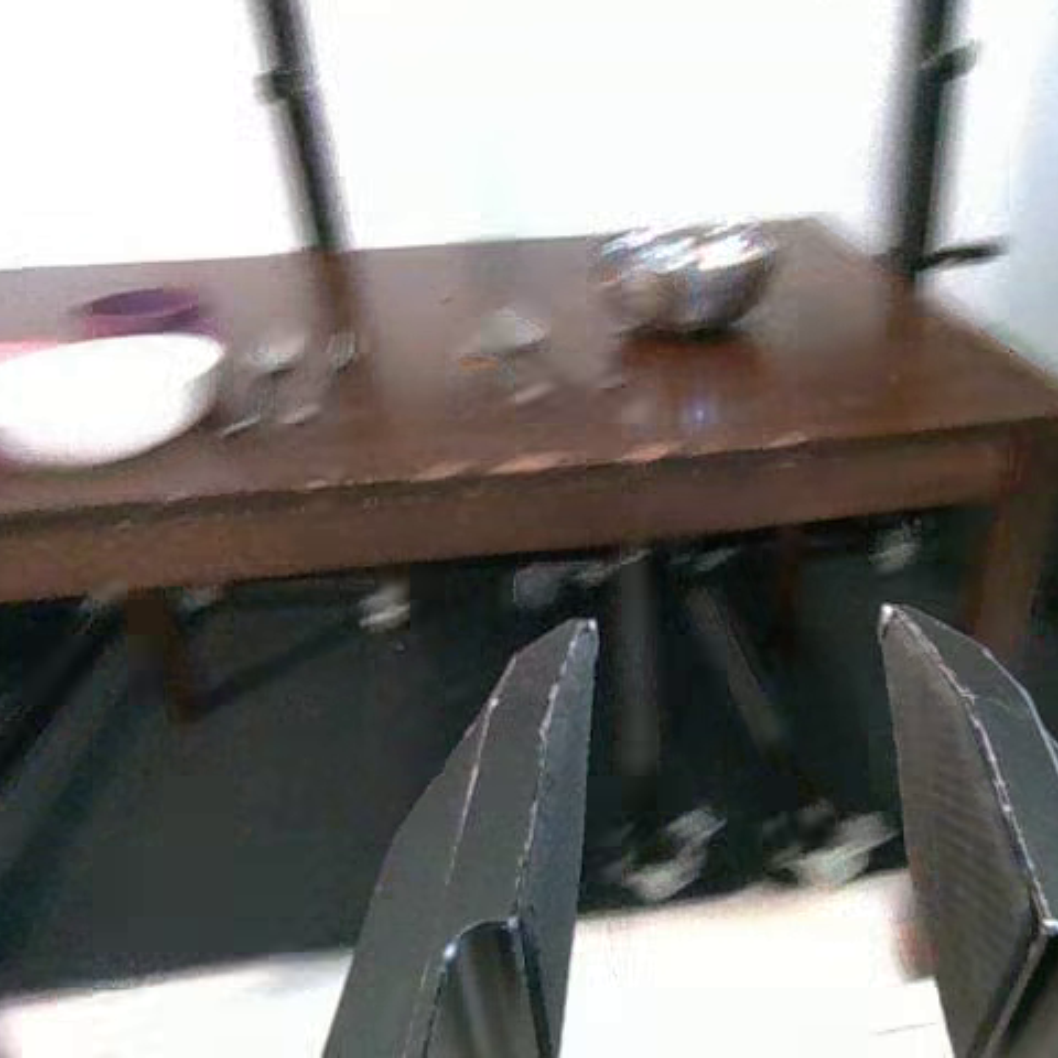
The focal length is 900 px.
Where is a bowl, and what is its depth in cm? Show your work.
Position in the image: (673, 281)
Opposite edges: (598, 287), (772, 273)
Apparent size = √((772 − 598)² + (287 − 273)²) = 175 px
Actual size ≈ 14.1 cm
Distance = focal length × actual size / apparent size = 900 × 14.1 / 175 = 72.5 cm
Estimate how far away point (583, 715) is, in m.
0.097
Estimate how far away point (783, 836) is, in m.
0.930
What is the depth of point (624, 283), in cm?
71.2
